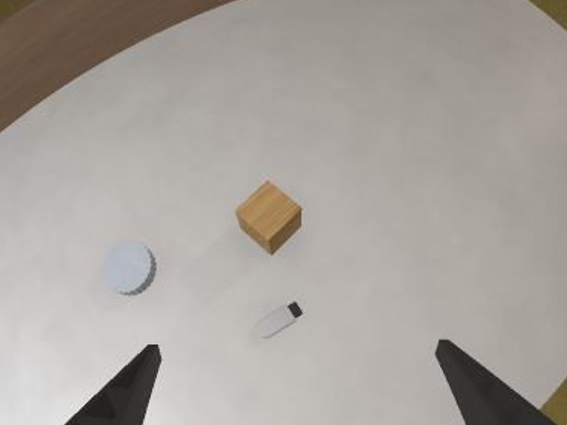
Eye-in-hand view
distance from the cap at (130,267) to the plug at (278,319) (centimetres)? Best guess: 15.8 cm.
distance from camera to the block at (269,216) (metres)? Roughly 0.322 m from the viewpoint.
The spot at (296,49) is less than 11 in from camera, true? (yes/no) No.
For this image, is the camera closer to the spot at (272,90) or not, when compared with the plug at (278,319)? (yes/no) No.
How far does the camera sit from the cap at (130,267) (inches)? 13.1 in from the camera.
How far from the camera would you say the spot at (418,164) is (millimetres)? Its depth is about 395 mm.
